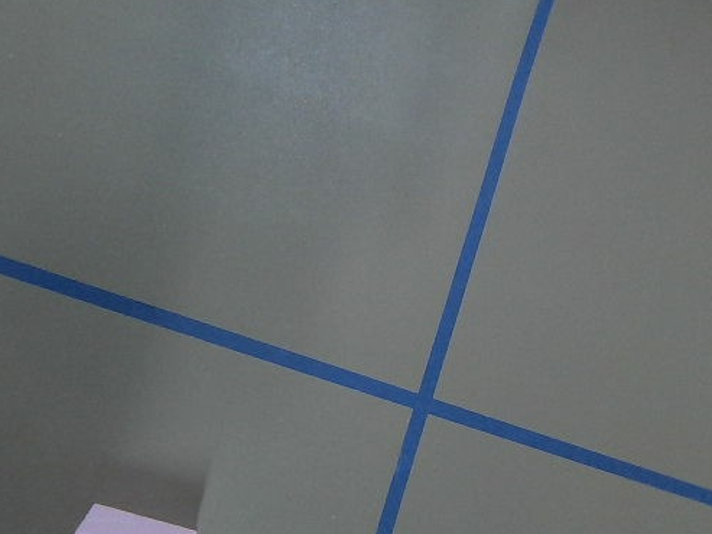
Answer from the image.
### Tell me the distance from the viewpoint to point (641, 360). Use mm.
455 mm

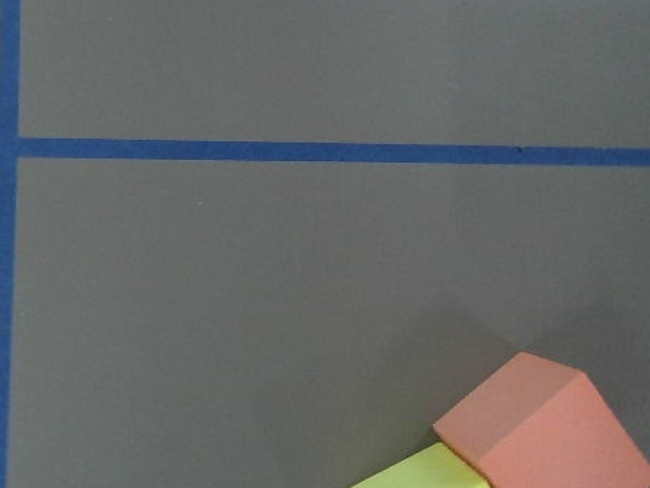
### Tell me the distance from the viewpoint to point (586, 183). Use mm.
371 mm

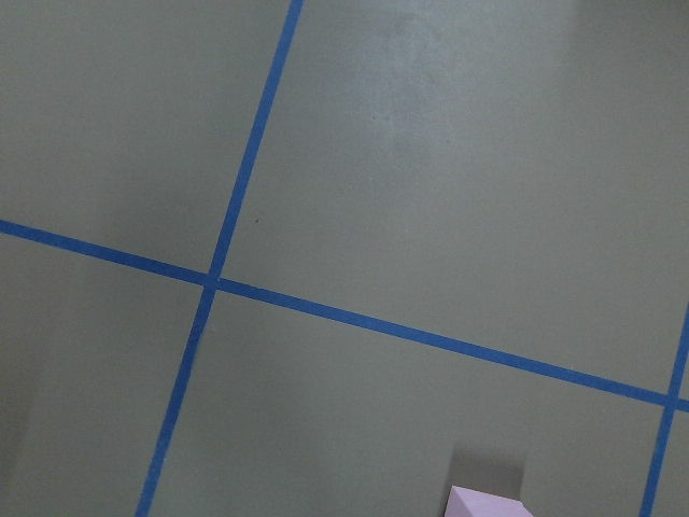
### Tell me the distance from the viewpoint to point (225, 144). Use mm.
394 mm

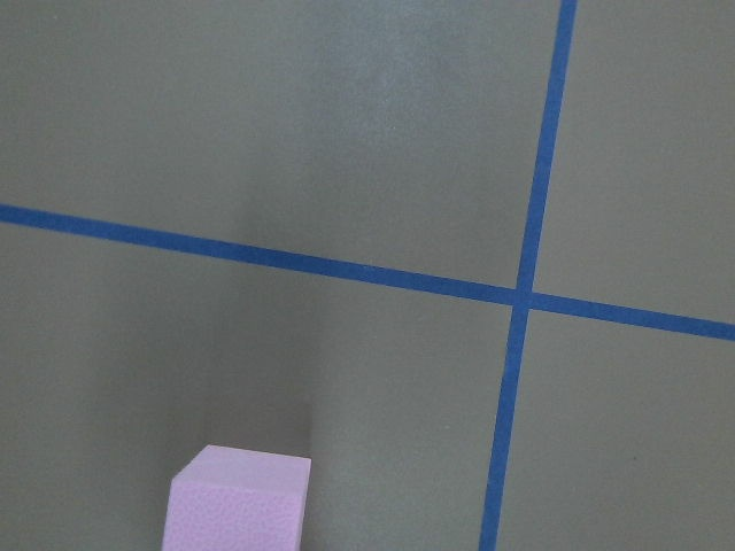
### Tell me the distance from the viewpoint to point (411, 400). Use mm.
310 mm

